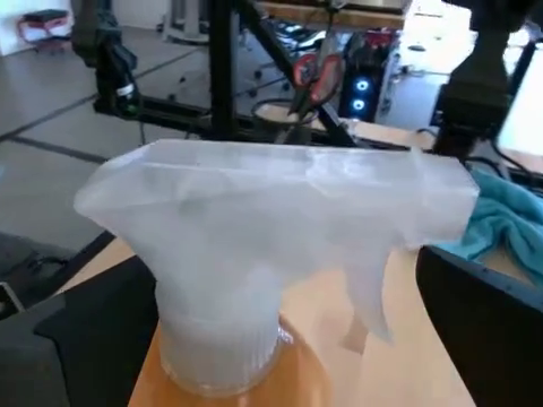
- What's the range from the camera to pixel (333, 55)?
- Approximately 50.6 centimetres.
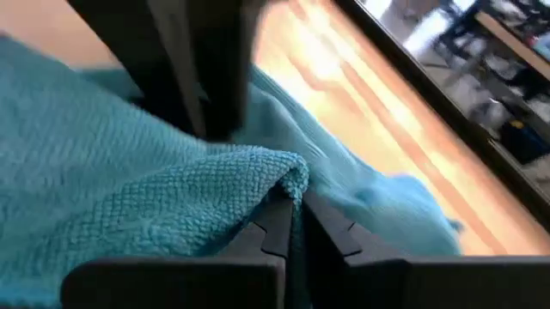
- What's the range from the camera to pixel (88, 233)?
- Approximately 7.7 centimetres.
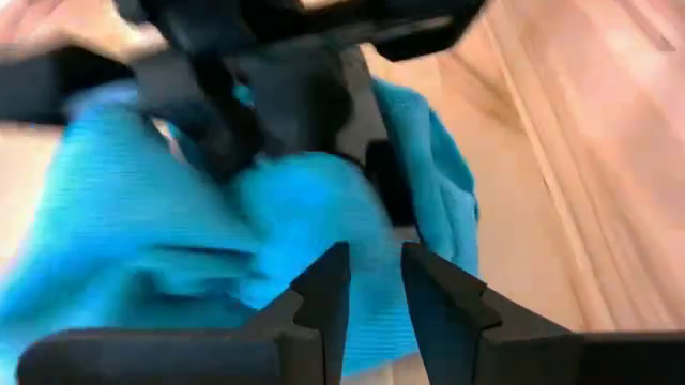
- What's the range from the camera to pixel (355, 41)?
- Approximately 12.3 centimetres.
